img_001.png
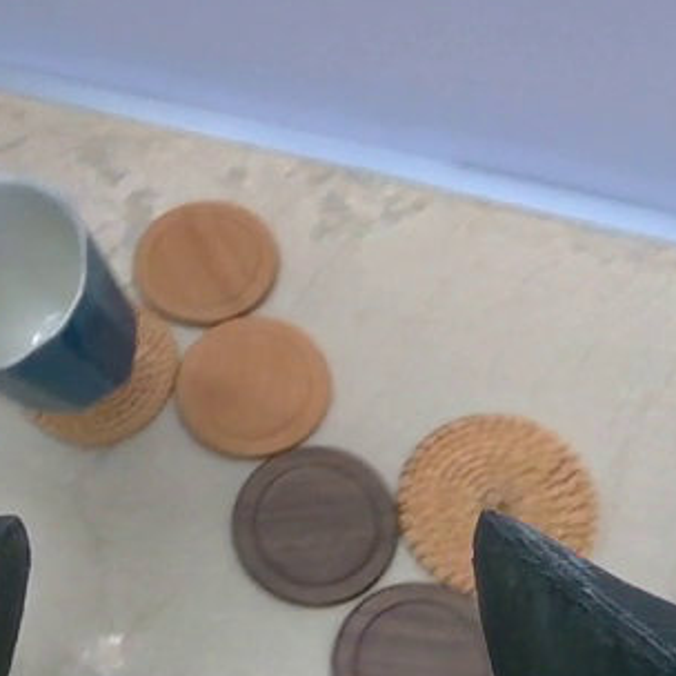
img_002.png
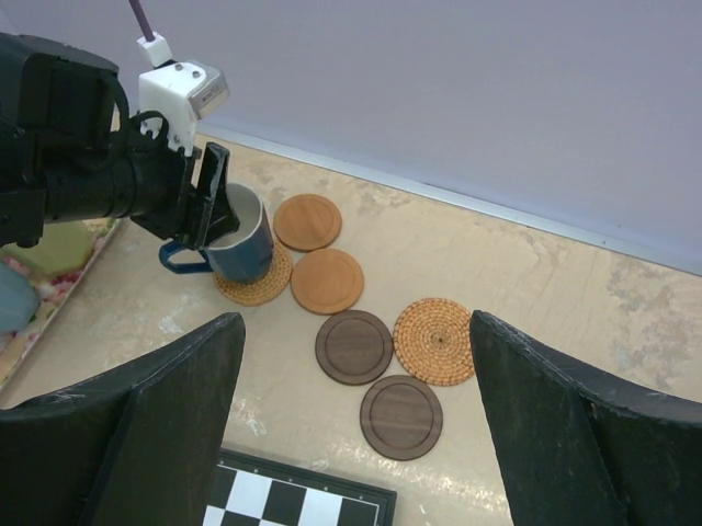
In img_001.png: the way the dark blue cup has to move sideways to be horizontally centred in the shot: right.
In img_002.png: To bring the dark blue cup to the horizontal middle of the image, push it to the right.
